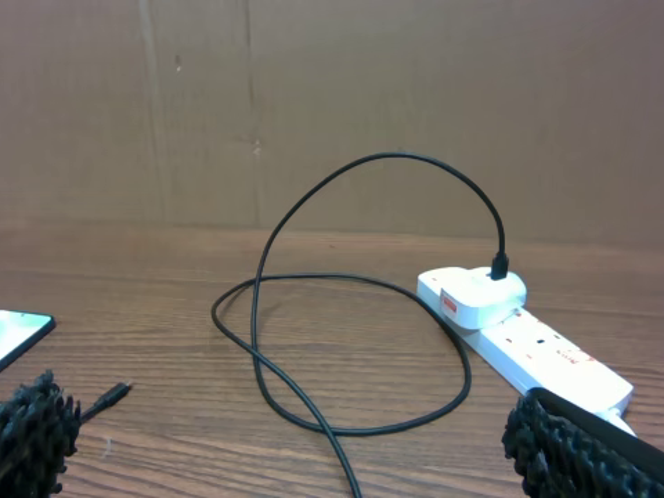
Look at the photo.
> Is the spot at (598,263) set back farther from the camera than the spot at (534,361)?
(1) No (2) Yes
2
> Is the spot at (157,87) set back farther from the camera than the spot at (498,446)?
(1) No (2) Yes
2
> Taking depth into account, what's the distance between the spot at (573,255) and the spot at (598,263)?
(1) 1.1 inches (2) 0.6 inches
1
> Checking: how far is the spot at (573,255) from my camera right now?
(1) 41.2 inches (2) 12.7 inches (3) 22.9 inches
3
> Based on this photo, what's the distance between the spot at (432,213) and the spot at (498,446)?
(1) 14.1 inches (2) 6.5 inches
1
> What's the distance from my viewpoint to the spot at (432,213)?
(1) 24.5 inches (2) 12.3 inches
1
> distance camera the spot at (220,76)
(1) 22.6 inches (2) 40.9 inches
1
